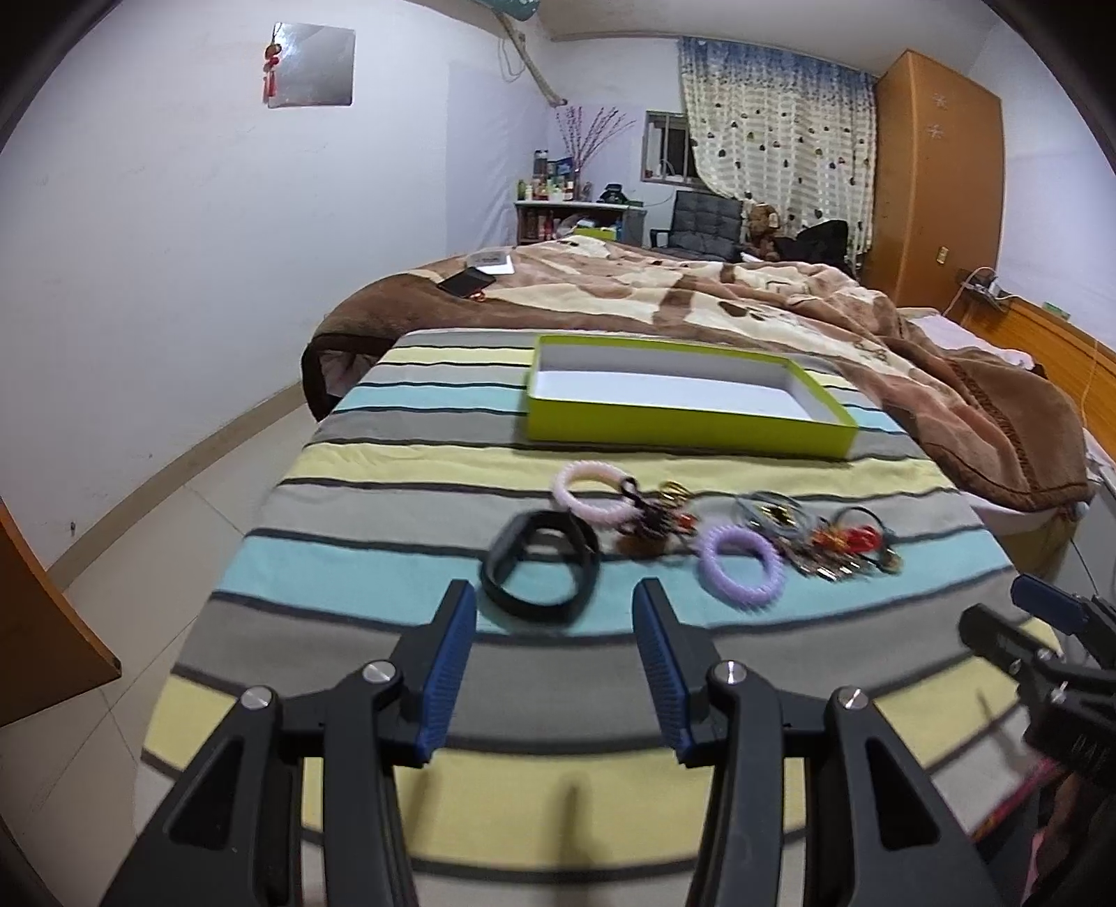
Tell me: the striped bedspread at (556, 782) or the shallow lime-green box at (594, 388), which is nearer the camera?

That's the striped bedspread.

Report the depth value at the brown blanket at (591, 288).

Estimated at 92.3 centimeters.

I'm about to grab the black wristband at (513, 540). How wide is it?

roughly 5.3 centimeters

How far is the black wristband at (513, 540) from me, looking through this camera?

The depth is 21.1 centimeters.

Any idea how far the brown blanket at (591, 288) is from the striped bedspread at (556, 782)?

It comes to 97.2 centimeters.

